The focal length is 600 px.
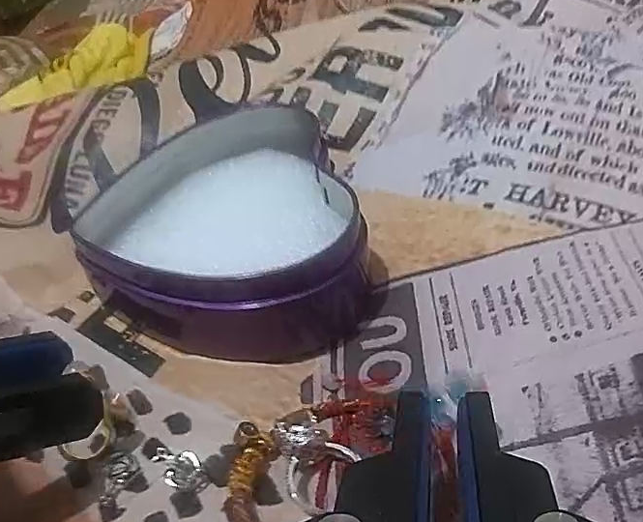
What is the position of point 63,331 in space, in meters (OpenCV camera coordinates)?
(-0.098, 0.025, 0.209)

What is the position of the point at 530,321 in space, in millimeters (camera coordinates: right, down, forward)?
(62, 18, 171)

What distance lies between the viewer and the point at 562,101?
23.6 cm

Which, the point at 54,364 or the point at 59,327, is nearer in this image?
the point at 54,364

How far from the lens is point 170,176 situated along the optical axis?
9.05 inches

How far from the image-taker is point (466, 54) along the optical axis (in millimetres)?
272

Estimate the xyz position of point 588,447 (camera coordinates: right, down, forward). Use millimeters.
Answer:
(68, 49, 139)

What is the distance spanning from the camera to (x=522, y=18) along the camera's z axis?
0.326 meters

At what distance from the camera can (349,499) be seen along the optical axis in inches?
3.50

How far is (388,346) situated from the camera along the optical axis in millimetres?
180

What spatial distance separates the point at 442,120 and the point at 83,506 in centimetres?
20.7

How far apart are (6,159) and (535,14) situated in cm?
34.8

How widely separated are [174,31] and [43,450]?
2.076 ft

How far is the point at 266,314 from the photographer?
173mm

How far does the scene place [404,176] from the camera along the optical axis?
0.775 ft

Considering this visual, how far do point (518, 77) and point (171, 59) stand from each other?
47.0 centimetres

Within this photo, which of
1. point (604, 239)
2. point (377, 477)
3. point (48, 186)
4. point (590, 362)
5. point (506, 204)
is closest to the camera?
point (377, 477)

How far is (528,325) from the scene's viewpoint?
171 mm

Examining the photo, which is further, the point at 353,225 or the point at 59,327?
the point at 59,327

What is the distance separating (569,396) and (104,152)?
0.898 feet

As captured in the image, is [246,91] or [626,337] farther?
[246,91]

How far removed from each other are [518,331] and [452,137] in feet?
0.340

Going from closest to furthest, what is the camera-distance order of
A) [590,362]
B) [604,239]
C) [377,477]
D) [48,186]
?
[377,477]
[590,362]
[604,239]
[48,186]
